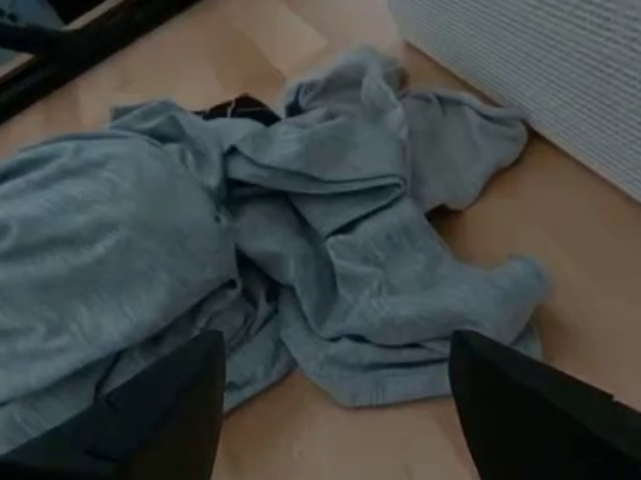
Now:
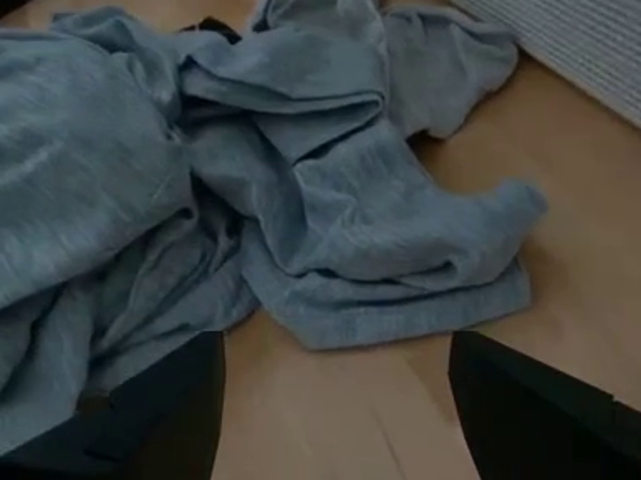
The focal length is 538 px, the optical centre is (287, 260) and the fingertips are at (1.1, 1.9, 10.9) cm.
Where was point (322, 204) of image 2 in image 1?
[352, 277]
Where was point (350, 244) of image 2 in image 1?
[377, 314]
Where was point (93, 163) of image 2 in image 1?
[154, 245]
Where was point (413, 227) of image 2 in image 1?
[433, 299]
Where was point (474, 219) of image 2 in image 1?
[486, 293]
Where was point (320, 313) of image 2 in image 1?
[352, 374]
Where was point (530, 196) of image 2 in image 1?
[536, 273]
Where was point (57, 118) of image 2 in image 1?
[124, 208]
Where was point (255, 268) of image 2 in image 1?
[292, 331]
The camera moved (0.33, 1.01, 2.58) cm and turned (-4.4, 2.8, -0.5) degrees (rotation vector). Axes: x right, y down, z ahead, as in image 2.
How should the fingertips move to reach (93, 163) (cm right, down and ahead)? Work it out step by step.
In image 1: (154, 245)
Lens distortion: small
With the camera's turn undone = (154, 245) rotated by (4.4, -2.8, 0.5) degrees = (125, 202)
Shift in y = 202 - 163 = 39 px
Pixels from centre = 202 - 260 = -58 px
Depth = (focal length * move down - pixels from centre * move ahead) / shift = (538 * 1.01 - (-58) * 2.58) / 39 = (543.38 - (-149.64)) / 39 = 693.02 / 39 = 17.8 cm
Right of the camera = (x - centre x) * depth / focal length = (93 - 287) * 17.8 / 538 = -6.4 cm
Down from the camera = (y - centre y) * depth / focal length = (163 - 260) * 17.8 / 538 = -3.2 cm
Offset = (right, down, depth) - fingertips = (-6.4, -3.2, 17.8) - (1.1, 1.9, 10.9) = (-7.5, -5.1, 6.9) cm
If I closed now, would that point be between the fingertips? no
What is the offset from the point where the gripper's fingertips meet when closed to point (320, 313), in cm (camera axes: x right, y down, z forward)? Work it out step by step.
In image 1: (352, 374)
Lens distortion: small
With the camera's turn undone = (352, 374) rotated by (4.4, -2.8, 0.5) degrees = (324, 331)
Shift in y = 331 - 313 = 18 px
Pixels from centre = 331 - 260 = 71 px
Depth = (focal length * move down - pixels from centre * move ahead) / shift = (538 * 1.01 - 71 * 2.58) / 18 = (543.38 - 183.18) / 18 = 360.2 / 18 = 20.0 cm
Right of the camera = (x - centre x) * depth / focal length = (320 - 287) * 20.0 / 538 = 1.2 cm
Down from the camera = (y - centre y) * depth / focal length = (313 - 260) * 20.0 / 538 = 2.0 cm
Offset = (right, down, depth) - fingertips = (1.2, 2.0, 20.0) - (1.1, 1.9, 10.9) = (0.1, 0.1, 9.1) cm
If I closed now, would that point be between the fingertips? no
